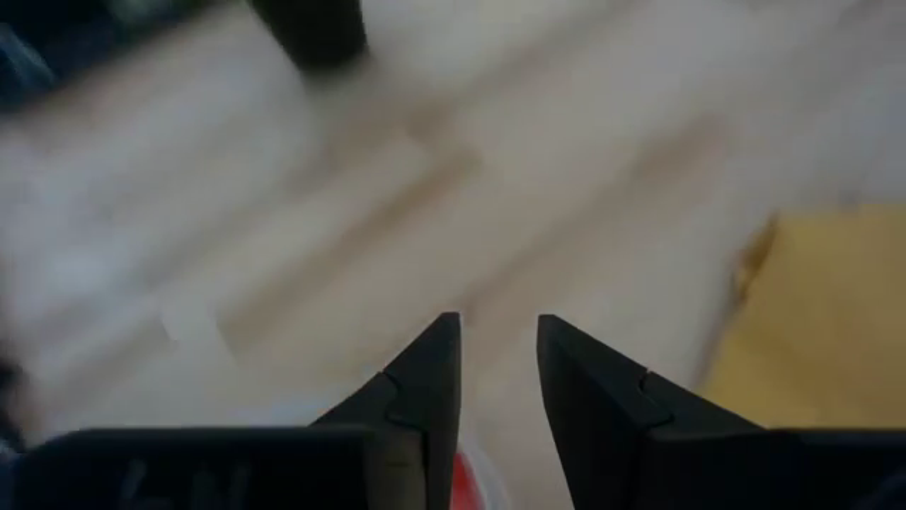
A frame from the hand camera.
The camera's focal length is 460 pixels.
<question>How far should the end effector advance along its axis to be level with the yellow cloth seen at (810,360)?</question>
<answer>3.1 inches</answer>
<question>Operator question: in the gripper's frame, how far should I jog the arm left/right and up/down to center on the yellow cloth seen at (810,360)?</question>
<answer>right: 5.8 inches, down: 2.2 inches</answer>
